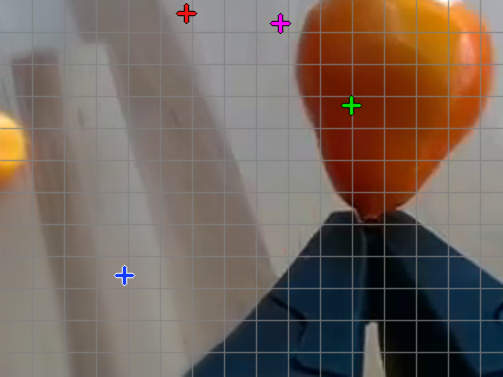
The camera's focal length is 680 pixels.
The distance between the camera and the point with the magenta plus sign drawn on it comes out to 35.0 centimeters.
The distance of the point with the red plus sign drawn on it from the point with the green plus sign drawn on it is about 26.5 centimeters.
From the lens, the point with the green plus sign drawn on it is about 9.8 centimeters away.
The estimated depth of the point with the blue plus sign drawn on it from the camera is 29.1 centimeters.
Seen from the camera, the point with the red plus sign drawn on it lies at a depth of 34.7 centimeters.
